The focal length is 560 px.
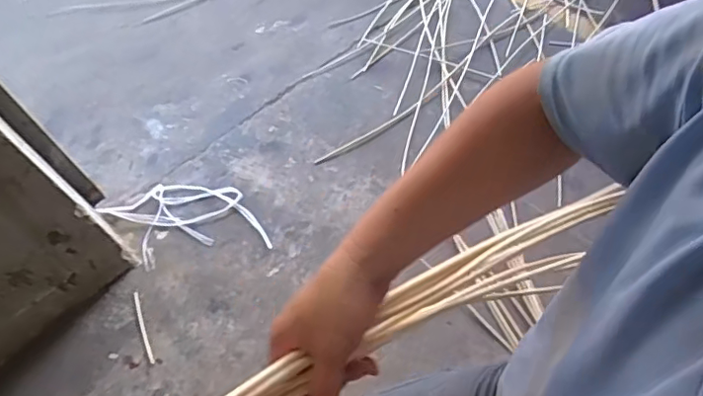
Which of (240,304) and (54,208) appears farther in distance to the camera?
(240,304)

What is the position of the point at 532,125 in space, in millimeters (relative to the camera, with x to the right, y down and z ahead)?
(145, -58, 441)

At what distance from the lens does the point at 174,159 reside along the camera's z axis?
1892mm

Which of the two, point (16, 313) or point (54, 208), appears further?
point (16, 313)

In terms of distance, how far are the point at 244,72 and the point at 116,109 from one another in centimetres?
46.9

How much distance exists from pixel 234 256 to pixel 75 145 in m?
0.805

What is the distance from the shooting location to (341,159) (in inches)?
70.57

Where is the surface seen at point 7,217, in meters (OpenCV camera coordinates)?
(-0.773, 0.041, 1.322)

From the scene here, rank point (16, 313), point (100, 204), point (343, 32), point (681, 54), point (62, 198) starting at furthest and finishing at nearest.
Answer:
point (343, 32)
point (100, 204)
point (16, 313)
point (62, 198)
point (681, 54)

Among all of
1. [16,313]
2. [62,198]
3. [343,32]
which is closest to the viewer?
[62,198]

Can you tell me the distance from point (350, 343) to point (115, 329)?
1350 millimetres

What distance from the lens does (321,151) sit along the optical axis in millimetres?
1824

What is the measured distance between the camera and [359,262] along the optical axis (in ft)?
1.380

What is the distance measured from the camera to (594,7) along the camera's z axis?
6.529ft

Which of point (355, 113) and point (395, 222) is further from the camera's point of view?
point (355, 113)

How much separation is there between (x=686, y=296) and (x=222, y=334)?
1444 millimetres

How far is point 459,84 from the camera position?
1.884 m

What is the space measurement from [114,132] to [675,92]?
6.528ft

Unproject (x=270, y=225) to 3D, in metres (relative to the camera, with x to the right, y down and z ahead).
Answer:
(-0.241, 0.080, 1.708)

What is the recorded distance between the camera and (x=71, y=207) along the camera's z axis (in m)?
1.394

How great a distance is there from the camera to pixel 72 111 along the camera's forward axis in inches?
81.55

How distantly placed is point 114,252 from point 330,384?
4.406 ft

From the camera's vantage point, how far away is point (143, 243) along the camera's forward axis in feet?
5.625
